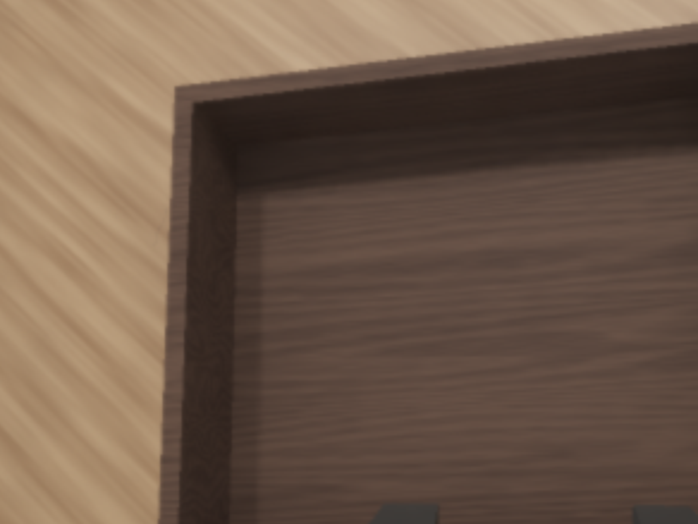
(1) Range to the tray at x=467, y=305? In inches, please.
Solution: 11 inches
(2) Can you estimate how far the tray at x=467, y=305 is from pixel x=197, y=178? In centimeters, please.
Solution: 8 centimeters
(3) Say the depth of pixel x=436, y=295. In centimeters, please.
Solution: 28 centimeters
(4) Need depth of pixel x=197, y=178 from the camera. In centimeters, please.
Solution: 28 centimeters
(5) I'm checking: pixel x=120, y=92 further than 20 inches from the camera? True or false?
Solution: false
